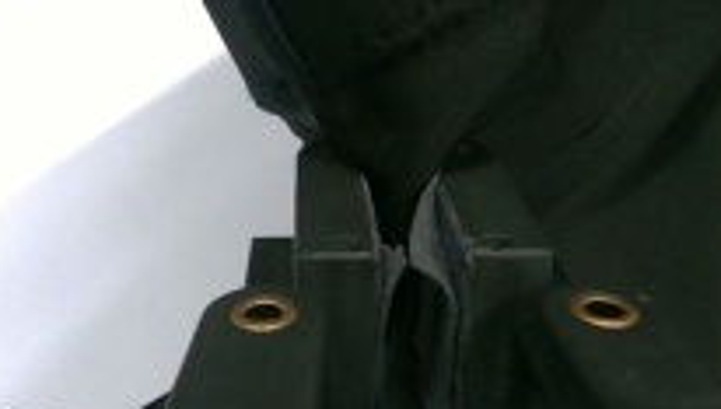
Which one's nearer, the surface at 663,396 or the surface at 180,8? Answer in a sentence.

The surface at 663,396 is closer.

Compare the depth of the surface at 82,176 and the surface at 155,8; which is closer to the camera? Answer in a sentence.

It looks like the surface at 82,176 is nearer.

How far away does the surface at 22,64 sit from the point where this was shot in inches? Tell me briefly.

Around 8.0 inches.

